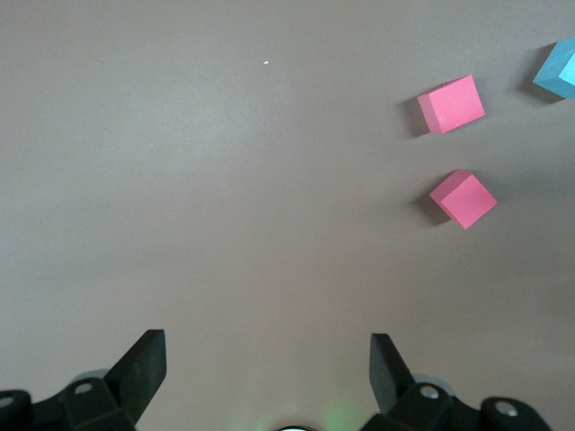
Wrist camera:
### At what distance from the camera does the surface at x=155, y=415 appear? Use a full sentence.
The picture puts the surface at x=155, y=415 at a depth of 0.733 m.

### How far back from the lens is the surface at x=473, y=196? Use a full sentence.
Along the camera's viewing axis, the surface at x=473, y=196 is 0.508 m out.

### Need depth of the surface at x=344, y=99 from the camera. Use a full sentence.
From the viewpoint of this photo, the surface at x=344, y=99 is 0.544 m away.

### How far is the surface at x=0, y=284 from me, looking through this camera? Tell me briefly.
The depth of the surface at x=0, y=284 is 0.681 m.

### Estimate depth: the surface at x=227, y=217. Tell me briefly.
The depth at the surface at x=227, y=217 is 0.609 m.

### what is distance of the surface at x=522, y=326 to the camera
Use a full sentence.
Seen from the camera, the surface at x=522, y=326 lies at a depth of 0.616 m.

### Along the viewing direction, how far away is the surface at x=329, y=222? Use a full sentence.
Looking through the camera, the surface at x=329, y=222 is about 0.597 m away.

